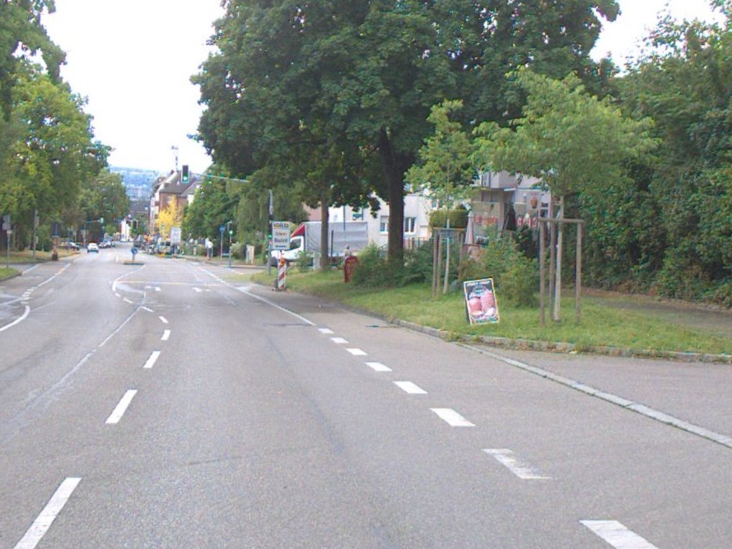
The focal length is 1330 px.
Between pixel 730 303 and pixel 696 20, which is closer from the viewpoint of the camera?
pixel 730 303

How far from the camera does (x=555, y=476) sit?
9696mm

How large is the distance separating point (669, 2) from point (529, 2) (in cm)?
923

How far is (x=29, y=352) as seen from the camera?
20260mm

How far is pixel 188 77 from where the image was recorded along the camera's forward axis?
4488cm

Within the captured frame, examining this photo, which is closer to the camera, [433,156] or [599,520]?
[599,520]

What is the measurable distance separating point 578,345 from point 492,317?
397 cm

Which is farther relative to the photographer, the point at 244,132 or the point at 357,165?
the point at 357,165

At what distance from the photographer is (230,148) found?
46763mm

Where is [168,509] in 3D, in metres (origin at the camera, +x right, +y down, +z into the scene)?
(-1.25, 1.42, 8.35)

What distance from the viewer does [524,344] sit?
75.2 feet

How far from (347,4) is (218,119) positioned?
18.3ft

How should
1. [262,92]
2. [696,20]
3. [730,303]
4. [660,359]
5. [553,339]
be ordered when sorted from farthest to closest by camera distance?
[262,92]
[696,20]
[730,303]
[553,339]
[660,359]

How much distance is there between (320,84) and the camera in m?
44.1

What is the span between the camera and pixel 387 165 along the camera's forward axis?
1878 inches

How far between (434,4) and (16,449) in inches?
1357

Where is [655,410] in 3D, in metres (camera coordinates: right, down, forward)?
(2.91, 1.31, 13.65)

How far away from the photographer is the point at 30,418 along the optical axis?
12.5 meters

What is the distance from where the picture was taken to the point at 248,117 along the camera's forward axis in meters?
42.2

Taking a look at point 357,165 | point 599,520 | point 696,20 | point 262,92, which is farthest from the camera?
point 357,165

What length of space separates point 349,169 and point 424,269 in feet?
44.4

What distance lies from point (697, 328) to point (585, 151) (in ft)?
13.7

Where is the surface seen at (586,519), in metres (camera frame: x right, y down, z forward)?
(1.34, 1.42, 8.20)
